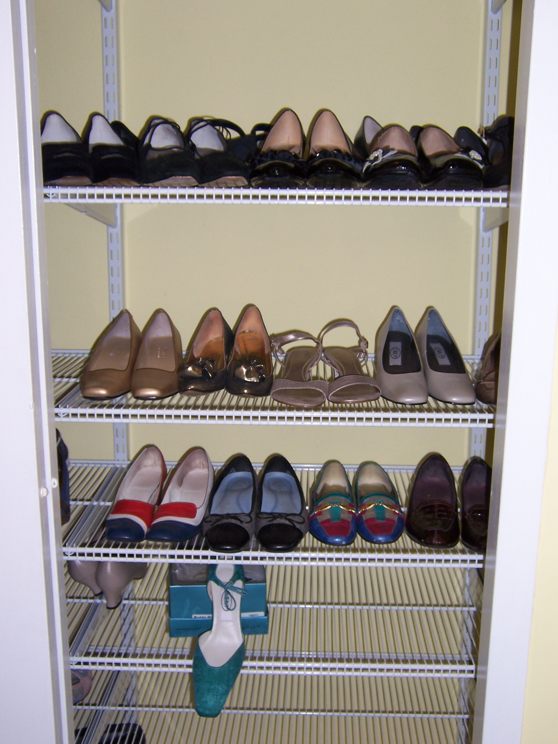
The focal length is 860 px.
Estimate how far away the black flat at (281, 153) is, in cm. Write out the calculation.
Edge pixels: (283, 108), (283, 188)
True size across the line of sight ≈ 12.2 cm
Apparent size = 188 − 108 = 80 px
Distance from the camera = focal length × true size ÷ apparent size = 860 × 12.2 ÷ 80 = 131.2 cm
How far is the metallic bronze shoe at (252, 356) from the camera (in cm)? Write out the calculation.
Edge pixels: (253, 304), (238, 395)
True size across the line of sight ≈ 15.3 cm
Apparent size = √((253 − 238)² + (395 − 304)²) = 92 px
Distance from the camera = focal length × true size ÷ apparent size = 860 × 15.3 ÷ 92 = 143.0 cm
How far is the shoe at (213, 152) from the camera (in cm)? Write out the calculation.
Edge pixels: (217, 119), (217, 187)
True size across the line of sight ≈ 10.4 cm
Apparent size = 187 − 119 = 68 px
Distance from the camera = focal length × true size ÷ apparent size = 860 × 10.4 ÷ 68 = 131.5 cm
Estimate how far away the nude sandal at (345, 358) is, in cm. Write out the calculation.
Edge pixels: (342, 319), (355, 403)
True size across the line of sight ≈ 13.8 cm
Apparent size = √((355 − 342)² + (403 − 319)²) = 85 px
Distance from the camera = focal length × true size ÷ apparent size = 860 × 13.8 ÷ 85 = 139.6 cm
